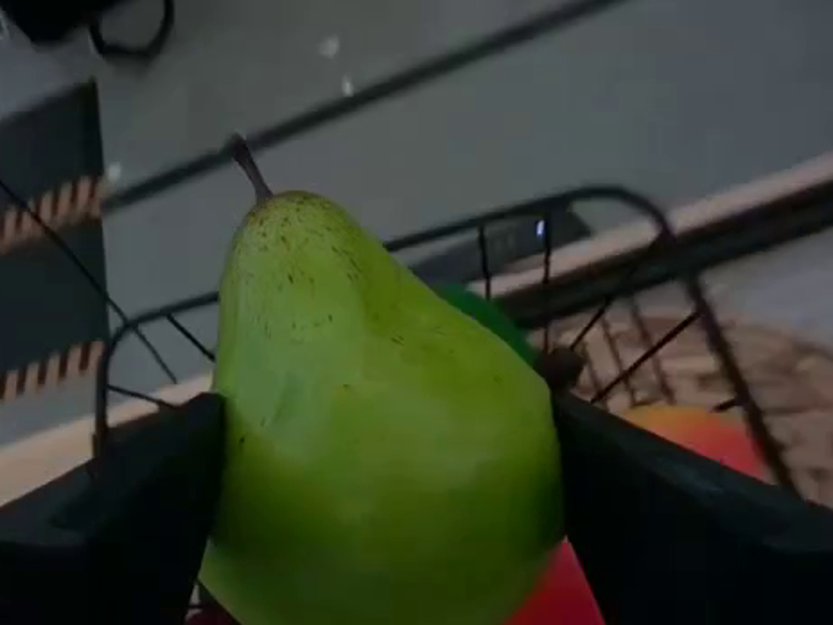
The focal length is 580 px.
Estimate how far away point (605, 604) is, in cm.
8.5
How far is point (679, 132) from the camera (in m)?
1.236
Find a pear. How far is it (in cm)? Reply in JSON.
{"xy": [377, 428], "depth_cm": 8.5}
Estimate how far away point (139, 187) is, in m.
1.640
